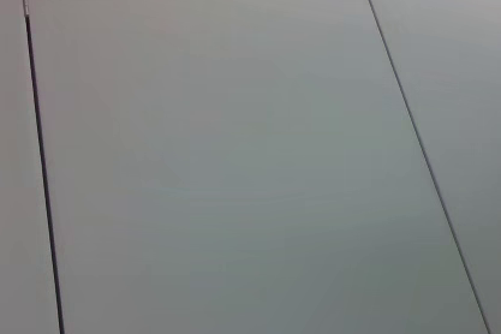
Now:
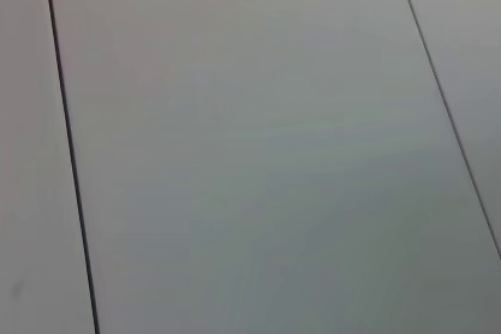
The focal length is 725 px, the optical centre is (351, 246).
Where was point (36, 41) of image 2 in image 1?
[15, 88]
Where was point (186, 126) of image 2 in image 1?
[165, 174]
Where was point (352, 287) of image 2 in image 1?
out of view
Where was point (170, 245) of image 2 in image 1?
[145, 294]
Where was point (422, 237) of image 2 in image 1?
[401, 286]
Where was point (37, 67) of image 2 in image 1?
[15, 114]
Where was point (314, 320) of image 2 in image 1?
out of view
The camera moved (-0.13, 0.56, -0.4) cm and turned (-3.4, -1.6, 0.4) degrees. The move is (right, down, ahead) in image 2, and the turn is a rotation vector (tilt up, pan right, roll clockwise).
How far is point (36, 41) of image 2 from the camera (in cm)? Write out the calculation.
Match in image 1: (15, 88)
Lens distortion: small
Corrected for the turn = (15, 88) rotated by (3.4, 1.6, -0.4) degrees = (33, 47)
Disparity in y = 47 - 41 = 6 px, too small to triangulate
Estimated depth ≈ 70.9 cm
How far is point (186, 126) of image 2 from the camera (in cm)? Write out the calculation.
Match in image 1: (165, 174)
Lens distortion: small
Corrected for the turn = (165, 174) rotated by (3.4, 1.6, -0.4) degrees = (184, 132)
Disparity in y = 132 - 126 = 6 px, too small to triangulate
Estimated depth ≈ 73.3 cm
